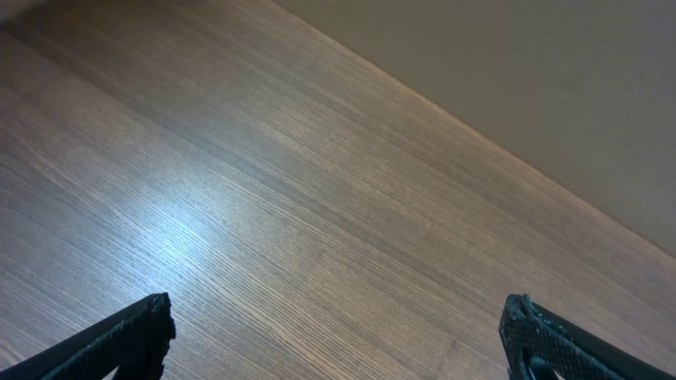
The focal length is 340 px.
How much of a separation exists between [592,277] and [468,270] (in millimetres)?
179

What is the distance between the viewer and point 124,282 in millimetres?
318

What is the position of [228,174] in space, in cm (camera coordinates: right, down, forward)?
(-12.5, -1.9, 39.0)

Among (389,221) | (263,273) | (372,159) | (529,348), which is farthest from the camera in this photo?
(372,159)

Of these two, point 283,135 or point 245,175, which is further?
point 283,135

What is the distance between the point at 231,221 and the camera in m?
0.37

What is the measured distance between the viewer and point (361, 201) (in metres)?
0.41

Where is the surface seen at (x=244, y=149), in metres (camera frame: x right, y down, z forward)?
(-0.113, -0.050, 0.410)

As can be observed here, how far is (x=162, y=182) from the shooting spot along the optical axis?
36.9 cm

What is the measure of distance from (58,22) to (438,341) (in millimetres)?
598

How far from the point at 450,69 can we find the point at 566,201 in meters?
0.25

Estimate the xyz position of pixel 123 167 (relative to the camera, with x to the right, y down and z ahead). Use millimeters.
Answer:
(-233, -26, 367)

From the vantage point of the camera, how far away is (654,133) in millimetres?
382

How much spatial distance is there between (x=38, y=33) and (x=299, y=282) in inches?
17.41

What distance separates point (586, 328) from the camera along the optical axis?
15.88 inches

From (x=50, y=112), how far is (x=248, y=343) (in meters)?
0.34

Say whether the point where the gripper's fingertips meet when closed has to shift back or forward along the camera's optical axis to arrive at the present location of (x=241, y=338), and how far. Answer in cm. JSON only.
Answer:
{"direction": "forward", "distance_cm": 22.5}

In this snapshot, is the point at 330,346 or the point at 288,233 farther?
the point at 288,233

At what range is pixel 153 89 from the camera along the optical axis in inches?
16.50

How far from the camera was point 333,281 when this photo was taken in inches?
14.29

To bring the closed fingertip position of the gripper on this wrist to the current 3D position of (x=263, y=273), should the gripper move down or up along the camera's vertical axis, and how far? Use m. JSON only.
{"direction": "down", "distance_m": 0.051}

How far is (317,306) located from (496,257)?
0.757 ft

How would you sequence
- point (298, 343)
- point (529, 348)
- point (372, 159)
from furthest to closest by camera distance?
1. point (372, 159)
2. point (298, 343)
3. point (529, 348)

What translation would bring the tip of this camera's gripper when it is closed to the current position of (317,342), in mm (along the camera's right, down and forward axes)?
(-20, 113, 237)

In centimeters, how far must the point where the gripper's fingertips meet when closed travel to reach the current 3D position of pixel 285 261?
27.4

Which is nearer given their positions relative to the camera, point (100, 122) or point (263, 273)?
point (263, 273)

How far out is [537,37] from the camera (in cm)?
37.4
